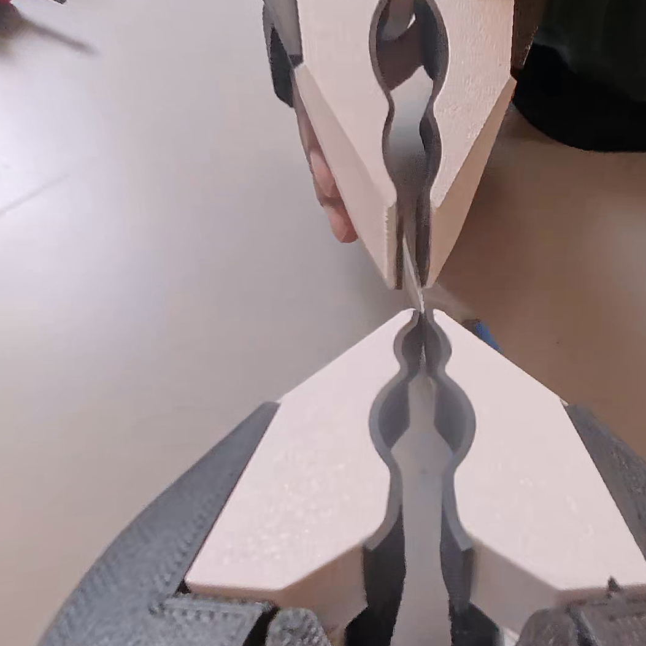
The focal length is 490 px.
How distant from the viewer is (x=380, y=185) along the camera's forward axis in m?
0.14

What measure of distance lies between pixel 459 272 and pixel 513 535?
0.622 ft

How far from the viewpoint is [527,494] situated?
0.07 m

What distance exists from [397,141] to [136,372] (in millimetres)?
178

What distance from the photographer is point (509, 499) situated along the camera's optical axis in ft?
0.23

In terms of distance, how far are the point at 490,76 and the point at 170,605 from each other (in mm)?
145

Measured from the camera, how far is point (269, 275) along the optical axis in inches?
8.68

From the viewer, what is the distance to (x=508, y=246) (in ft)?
0.84

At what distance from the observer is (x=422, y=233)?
5.64 inches

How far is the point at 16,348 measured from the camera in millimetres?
189

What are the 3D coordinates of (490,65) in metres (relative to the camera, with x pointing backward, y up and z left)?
(-0.138, 0.072, -0.049)

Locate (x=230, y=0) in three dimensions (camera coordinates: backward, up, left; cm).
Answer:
(-29.8, 17.2, 4.4)

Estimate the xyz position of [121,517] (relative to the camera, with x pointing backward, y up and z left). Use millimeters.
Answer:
(-168, -62, 60)

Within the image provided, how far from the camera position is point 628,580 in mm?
56

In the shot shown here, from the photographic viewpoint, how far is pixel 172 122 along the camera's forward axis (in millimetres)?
249
